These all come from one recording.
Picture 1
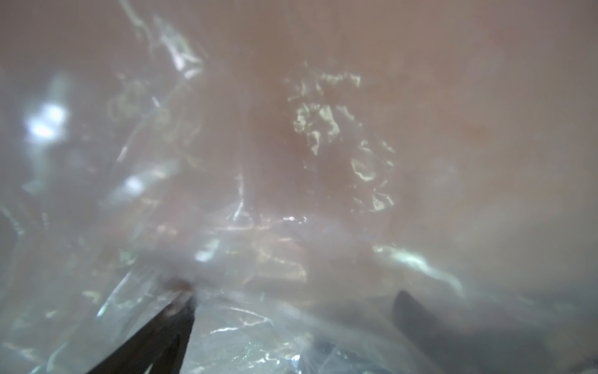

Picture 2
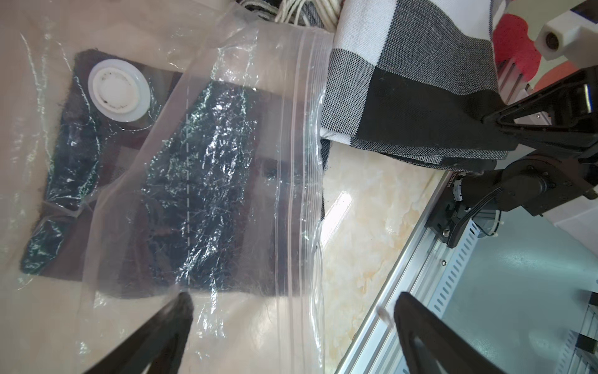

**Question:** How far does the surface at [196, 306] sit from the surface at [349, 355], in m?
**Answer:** 0.236

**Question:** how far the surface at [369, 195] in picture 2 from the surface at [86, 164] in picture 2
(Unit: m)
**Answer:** 0.364

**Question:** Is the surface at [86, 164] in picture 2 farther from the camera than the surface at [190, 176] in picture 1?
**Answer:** Yes.

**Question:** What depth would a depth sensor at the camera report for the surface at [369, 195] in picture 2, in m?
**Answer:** 0.336

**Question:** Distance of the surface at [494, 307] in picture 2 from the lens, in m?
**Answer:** 0.402

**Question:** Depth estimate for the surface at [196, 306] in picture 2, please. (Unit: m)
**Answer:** 0.234

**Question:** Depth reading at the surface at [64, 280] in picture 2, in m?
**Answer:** 0.218

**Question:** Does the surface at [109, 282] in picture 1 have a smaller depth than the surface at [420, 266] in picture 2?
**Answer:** Yes.

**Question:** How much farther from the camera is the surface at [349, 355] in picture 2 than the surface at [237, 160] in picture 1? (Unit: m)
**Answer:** 0.245

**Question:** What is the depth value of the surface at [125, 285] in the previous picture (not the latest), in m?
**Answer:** 0.086

